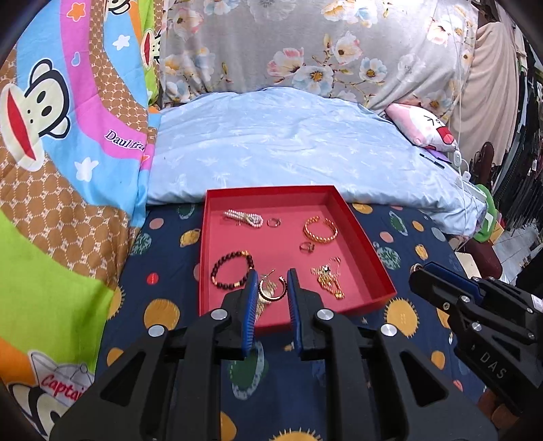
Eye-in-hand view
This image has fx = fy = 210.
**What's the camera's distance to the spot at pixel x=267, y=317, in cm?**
roughly 24 cm

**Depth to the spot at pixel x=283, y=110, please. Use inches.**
roughly 31 in

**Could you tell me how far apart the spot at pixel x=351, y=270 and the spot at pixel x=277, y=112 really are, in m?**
roughly 0.71 m

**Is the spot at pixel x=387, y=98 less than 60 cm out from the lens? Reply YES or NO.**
NO

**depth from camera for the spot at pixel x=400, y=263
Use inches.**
roughly 13 in

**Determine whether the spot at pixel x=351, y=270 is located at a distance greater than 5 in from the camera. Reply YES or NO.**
YES

